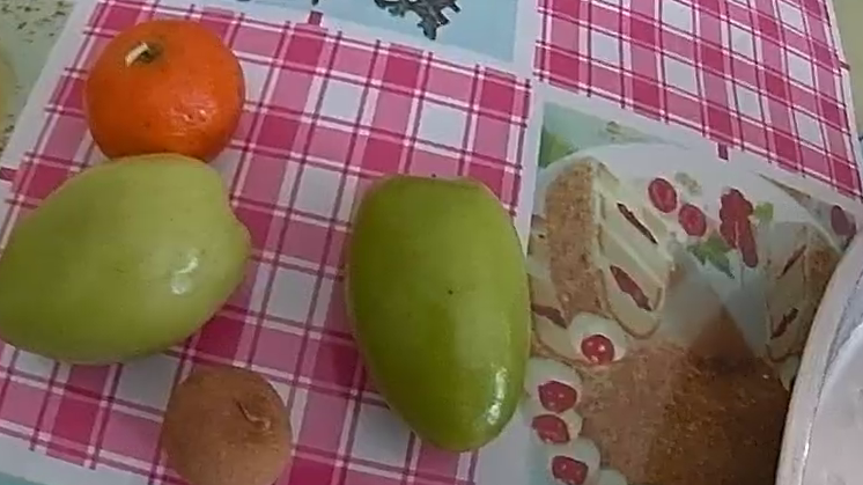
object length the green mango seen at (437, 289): 5cm
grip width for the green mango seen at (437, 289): 4cm
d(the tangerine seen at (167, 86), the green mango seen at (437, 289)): 7cm
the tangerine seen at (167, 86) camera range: 14cm
